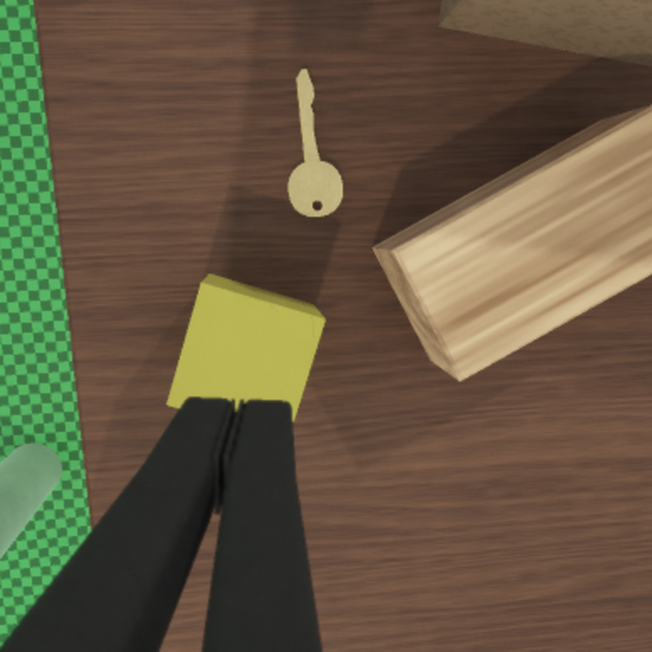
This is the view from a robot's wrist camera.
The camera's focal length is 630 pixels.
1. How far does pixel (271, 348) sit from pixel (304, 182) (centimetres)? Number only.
7.1
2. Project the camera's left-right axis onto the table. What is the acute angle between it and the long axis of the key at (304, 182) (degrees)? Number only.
87
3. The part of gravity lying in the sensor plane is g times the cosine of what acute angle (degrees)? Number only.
79
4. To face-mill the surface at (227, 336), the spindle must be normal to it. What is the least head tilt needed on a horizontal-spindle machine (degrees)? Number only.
90
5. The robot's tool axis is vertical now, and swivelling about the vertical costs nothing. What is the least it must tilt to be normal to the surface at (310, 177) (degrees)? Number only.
0
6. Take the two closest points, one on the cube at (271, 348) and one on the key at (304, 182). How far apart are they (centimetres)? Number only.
3.2
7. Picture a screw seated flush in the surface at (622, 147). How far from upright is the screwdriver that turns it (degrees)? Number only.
0
